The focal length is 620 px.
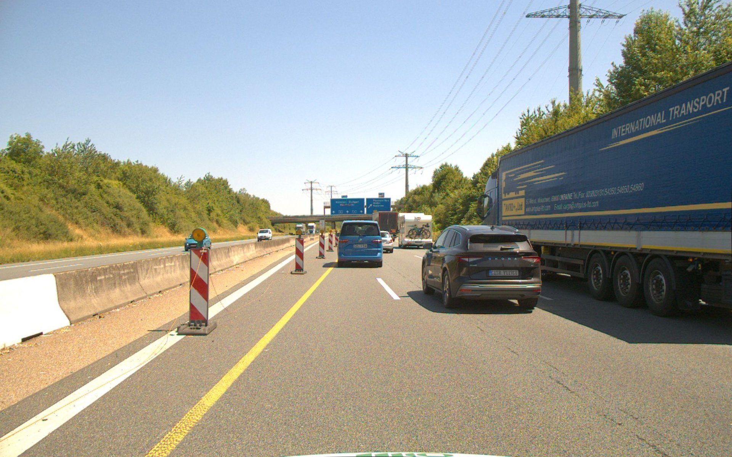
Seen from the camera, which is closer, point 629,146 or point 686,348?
point 686,348

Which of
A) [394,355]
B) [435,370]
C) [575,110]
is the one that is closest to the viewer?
[435,370]

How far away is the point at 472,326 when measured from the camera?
9952 millimetres

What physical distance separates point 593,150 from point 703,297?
191 inches

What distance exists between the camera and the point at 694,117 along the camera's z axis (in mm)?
10384

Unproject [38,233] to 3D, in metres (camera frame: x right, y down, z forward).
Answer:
(-27.91, 0.67, 51.58)

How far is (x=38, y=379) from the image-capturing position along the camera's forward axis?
6230 millimetres

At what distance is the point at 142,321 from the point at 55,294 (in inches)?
54.1

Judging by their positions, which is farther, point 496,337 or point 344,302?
point 344,302

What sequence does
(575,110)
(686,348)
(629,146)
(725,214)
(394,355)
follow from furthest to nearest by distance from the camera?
(575,110) → (629,146) → (725,214) → (686,348) → (394,355)

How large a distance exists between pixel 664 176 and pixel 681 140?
77 centimetres

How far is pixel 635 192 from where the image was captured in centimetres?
1229

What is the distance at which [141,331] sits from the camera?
9.07 meters

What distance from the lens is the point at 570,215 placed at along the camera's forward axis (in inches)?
615

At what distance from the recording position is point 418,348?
26.5ft

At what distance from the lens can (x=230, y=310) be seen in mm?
11492

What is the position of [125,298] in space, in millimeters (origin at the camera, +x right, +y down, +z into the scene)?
(-5003, 1420, 12480)

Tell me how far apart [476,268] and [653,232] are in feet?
11.3

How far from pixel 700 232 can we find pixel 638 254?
8.44 feet

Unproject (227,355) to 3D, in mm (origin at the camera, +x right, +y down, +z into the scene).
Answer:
(-1745, 1505, 7419)

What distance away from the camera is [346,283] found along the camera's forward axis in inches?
695

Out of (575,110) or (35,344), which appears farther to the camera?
(575,110)

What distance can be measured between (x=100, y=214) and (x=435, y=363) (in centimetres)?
7077
